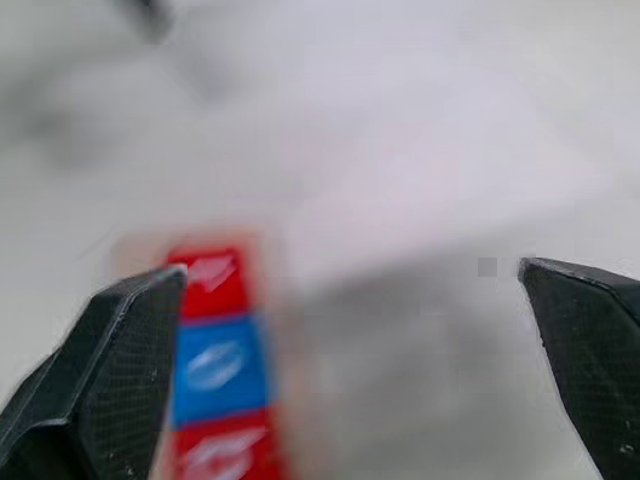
What's the camera depth reading for the point at (300, 272)?
Answer:
17.2 cm
What's the camera depth reading for the point at (546, 330)?
Answer:
9.6 cm
What's the camera depth reading for the point at (109, 318)?
Answer:
6.9 cm
What's the camera depth reading for the point at (333, 377)?
Answer:
14.6 cm
What's the camera depth reading for the point at (78, 365)?
Answer:
6.1 cm
What's the camera depth reading for the point at (315, 304)?
Answer:
16.4 cm
Tell me the distance between the camera and the point at (575, 387).
Answer:
8.5 cm
what is distance between the point at (575, 387) and the point at (333, 377)
Answer:
7.5 cm
